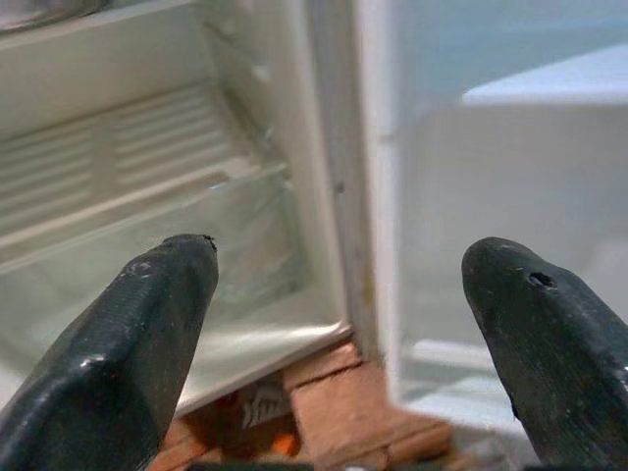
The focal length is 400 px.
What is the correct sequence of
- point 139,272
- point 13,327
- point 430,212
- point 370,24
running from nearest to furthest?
point 139,272, point 370,24, point 430,212, point 13,327

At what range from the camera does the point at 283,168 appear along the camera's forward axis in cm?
45.8

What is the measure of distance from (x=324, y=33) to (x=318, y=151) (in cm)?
11.1

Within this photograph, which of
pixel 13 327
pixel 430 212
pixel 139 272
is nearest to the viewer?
pixel 139 272

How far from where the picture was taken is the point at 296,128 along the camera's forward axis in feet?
1.23

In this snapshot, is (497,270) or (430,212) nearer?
(497,270)

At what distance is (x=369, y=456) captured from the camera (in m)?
0.55

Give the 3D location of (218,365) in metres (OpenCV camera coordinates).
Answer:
(-0.136, 0.178, 0.538)

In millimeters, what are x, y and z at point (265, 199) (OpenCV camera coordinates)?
(-64, -43, 483)

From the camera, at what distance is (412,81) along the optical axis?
18.8 centimetres

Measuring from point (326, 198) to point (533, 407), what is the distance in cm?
32.7

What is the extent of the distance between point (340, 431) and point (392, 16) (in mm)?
491

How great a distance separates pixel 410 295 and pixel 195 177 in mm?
258

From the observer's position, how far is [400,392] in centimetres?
40.5

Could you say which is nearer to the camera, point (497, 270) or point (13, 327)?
point (497, 270)

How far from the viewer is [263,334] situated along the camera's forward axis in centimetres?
56.4

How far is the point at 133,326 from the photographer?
0.200ft

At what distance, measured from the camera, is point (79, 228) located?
1.322 feet

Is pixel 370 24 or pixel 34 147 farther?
pixel 34 147

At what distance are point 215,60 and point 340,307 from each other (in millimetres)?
394

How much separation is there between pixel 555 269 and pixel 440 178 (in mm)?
167

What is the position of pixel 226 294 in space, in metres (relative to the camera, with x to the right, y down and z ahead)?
(-0.129, 0.084, 0.558)

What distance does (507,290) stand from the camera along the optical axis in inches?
3.19
